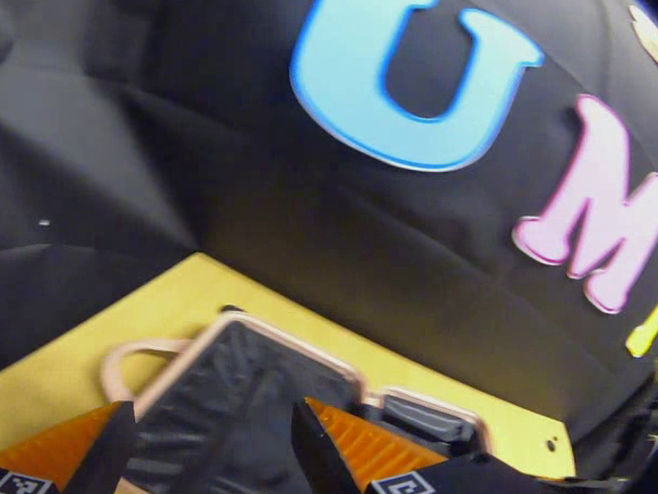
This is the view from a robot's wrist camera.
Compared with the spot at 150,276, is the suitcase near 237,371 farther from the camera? no
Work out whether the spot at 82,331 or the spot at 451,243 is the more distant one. the spot at 451,243
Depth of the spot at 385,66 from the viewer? 40.5 cm
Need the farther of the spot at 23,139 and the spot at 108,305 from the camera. the spot at 108,305
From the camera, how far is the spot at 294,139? 48.0 cm
